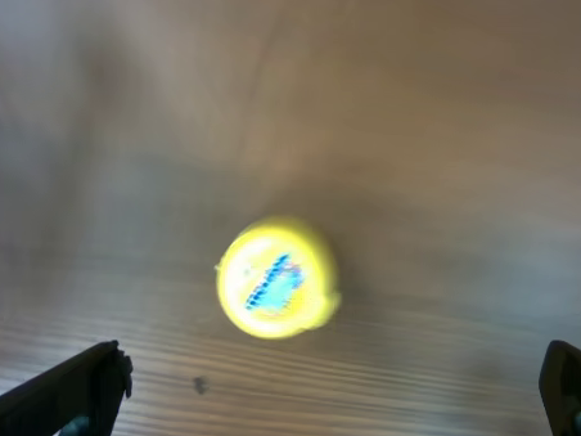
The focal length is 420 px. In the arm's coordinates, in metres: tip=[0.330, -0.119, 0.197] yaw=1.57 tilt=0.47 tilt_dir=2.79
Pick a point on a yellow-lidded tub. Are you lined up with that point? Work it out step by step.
Yellow-lidded tub: at (277, 266)
Where the gripper would land: (288, 271)
Error right in the image ≈ -0.006 m
Error up in the image ≈ 0.003 m
Image right, in the arm's axes = (cos(yaw), sin(yaw)) = (cos(1.57), sin(1.57)) = (0.001, 1.000)
Image up, in the arm's axes = (-sin(yaw), cos(yaw)) = (-1.000, 0.001)
Move = error right · image right + error up · image up = -0.006 · (0.001, 1.000) + 0.003 · (-1.000, 0.001) = (-0.003, -0.006) m
Goal = tip + move = (0.330, -0.119) + (-0.003, -0.006) = (0.327, -0.125) m
Length of the move = √((-0.003)² + (-0.006)²) = 0.007 m
Lined up (within 0.02 m)? 0.007 < 0.02, so yes
